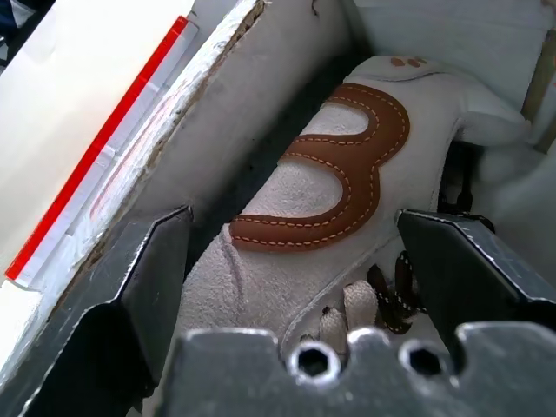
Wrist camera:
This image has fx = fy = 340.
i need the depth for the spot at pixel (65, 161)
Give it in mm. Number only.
244

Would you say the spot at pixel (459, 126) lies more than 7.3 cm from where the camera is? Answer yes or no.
Yes.

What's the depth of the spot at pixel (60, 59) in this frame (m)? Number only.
0.304

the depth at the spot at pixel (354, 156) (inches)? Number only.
4.0

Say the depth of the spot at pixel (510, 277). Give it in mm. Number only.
62

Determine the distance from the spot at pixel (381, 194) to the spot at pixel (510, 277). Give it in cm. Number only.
4.2

